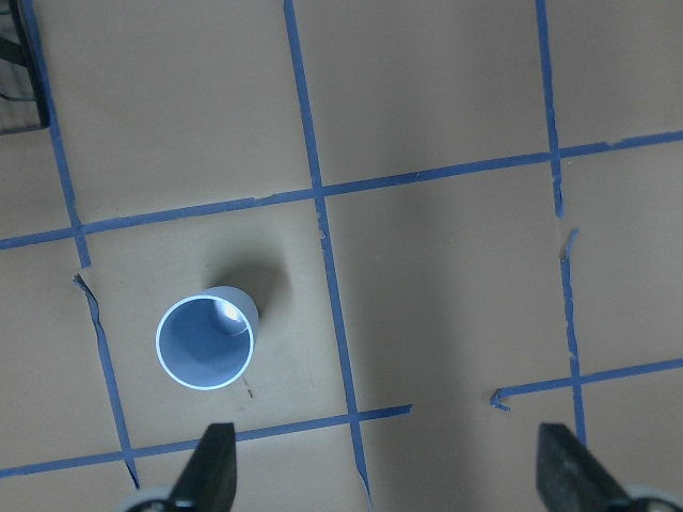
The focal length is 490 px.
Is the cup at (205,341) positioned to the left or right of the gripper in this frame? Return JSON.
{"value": "left"}
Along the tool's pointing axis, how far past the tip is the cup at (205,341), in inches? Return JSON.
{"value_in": 12.7}
